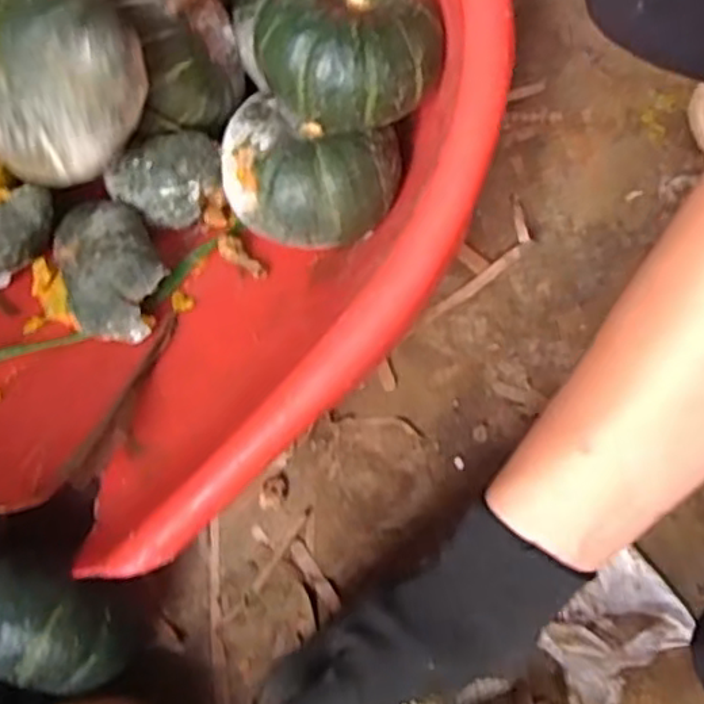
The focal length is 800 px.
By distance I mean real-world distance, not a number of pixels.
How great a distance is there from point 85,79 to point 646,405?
314mm

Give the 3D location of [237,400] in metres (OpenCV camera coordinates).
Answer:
(-0.065, 0.028, 0.450)

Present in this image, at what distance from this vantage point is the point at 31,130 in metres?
0.429

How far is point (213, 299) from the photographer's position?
0.485 m

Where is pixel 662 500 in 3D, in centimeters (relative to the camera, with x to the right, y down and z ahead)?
(11.7, 5.6, 29.6)

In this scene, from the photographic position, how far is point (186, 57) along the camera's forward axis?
46.7 centimetres

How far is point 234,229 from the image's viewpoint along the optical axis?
49.8 centimetres

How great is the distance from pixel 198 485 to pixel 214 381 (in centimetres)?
9.3

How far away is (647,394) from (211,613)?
11.26 inches

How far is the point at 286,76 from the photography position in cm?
42.4

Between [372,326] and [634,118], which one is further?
[634,118]

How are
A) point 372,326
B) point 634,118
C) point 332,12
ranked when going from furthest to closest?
point 634,118, point 332,12, point 372,326

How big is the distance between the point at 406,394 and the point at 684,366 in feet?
0.781

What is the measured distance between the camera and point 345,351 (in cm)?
36.8

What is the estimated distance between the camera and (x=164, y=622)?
442mm

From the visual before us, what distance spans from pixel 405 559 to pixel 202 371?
6.28 inches

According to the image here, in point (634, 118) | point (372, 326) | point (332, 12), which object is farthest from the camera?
point (634, 118)

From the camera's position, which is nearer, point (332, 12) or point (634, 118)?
point (332, 12)

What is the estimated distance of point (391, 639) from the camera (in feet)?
0.989

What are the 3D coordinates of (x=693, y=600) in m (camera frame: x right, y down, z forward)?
(0.192, 0.141, 0.441)

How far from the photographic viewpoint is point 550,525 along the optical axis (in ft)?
0.951

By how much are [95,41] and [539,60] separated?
307 millimetres
